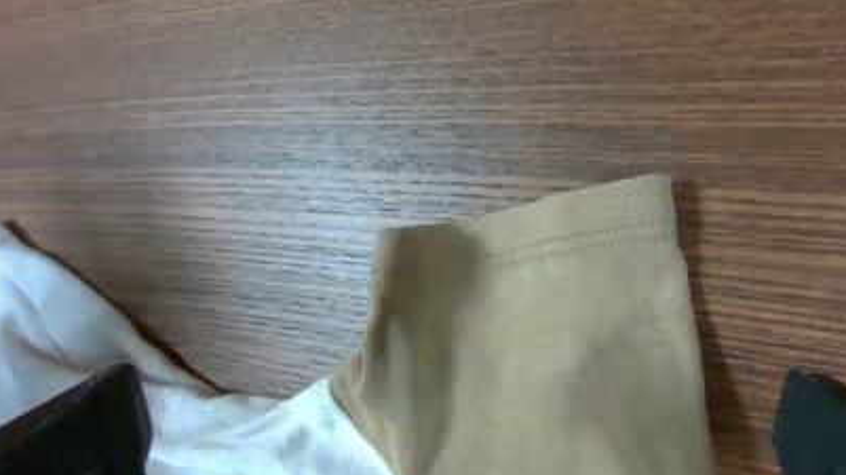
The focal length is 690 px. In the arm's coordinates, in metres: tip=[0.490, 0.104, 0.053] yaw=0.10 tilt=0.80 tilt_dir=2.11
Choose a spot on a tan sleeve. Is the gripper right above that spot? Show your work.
Tan sleeve: at (520, 393)
Spot straight below the gripper: (593, 383)
Gap right in the image ≈ -0.017 m
Gap up in the image ≈ -0.002 m
Image right, in the arm's axes = (cos(yaw), sin(yaw)) = (cos(0.10), sin(0.10)) = (0.995, 0.100)
Image up, in the arm's axes = (-sin(yaw), cos(yaw)) = (-0.100, 0.995)
Move = gap right × image right + gap up × image up = -0.017 × (0.995, 0.100) + (-0.002) × (-0.100, 0.995) = (-0.017, -0.004) m
New position = tip + move = (0.490, 0.104) + (-0.017, -0.004) = (0.473, 0.100) m
Distance to move = √((-0.017)² + (-0.004)²) = 0.017 m
Lined up (within 0.02 m)? 0.017 < 0.02, so yes
